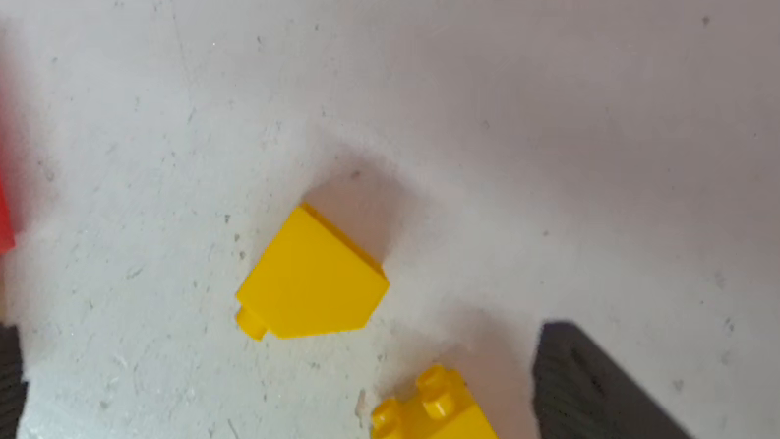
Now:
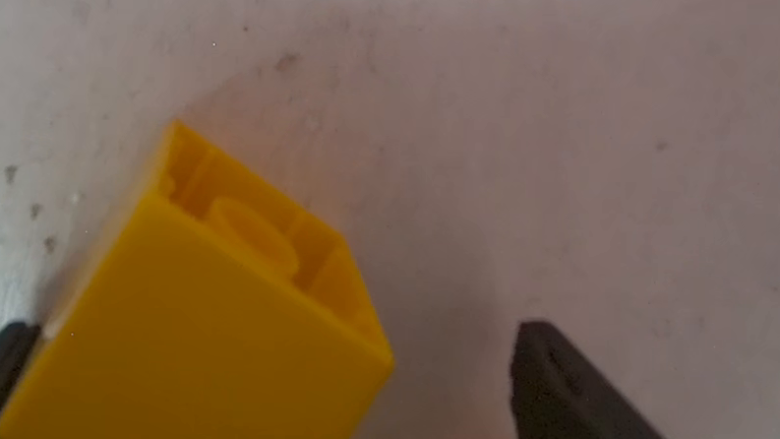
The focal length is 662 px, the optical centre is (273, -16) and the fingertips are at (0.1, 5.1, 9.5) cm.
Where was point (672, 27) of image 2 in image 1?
[544, 173]
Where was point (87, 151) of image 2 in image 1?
[261, 210]
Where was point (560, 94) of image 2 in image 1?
[490, 201]
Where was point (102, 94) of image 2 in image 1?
[270, 183]
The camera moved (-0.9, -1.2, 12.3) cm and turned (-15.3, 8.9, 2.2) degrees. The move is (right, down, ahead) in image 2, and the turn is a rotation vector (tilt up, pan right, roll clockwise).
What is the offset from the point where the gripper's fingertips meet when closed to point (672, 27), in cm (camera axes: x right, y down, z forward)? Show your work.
In image 1: (544, 173)
Lens distortion: small
With the camera's turn undone = (544, 173) rotated by (15.3, -8.9, -2.2) degrees = (426, -21)
Disparity in x = 426 - 672 = -246 px
Pixels from centre = 426 - 273 = 153 px
Depth = (focal length * move right - pixels from centre * move ahead) / disparity = (662 * (-0.9) - 153 * 12.3) / (-246) = (-595.8 - 1881.9) / (-246) = -2477.7 / (-246) = 10.1 cm
Right of the camera = (x - centre x) * depth / focal length = (672 - 273) * 10.1 / 662 = 6.1 cm
Down from the camera = (y - centre y) * depth / focal length = (27 - (-16)) * 10.1 / 662 = 0.7 cm
Offset = (right, down, depth) - fingertips = (6.1, 0.7, 10.1) - (0.1, 5.1, 9.5) = (6.0, -4.4, 0.6) cm
Between the fingers? no
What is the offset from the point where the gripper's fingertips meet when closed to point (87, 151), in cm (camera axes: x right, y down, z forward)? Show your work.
In image 1: (261, 210)
Lens distortion: small, but non-square pixels can throw off triangulation
Estimated depth ~ 9.8 cm
Right of the camera ~ -2.8 cm
Down from the camera ~ 2.3 cm
Offset = (right, down, depth) - fingertips = (-2.8, 2.3, 9.8) - (0.1, 5.1, 9.5) = (-2.9, -2.8, 0.3) cm
Between the fingers? no
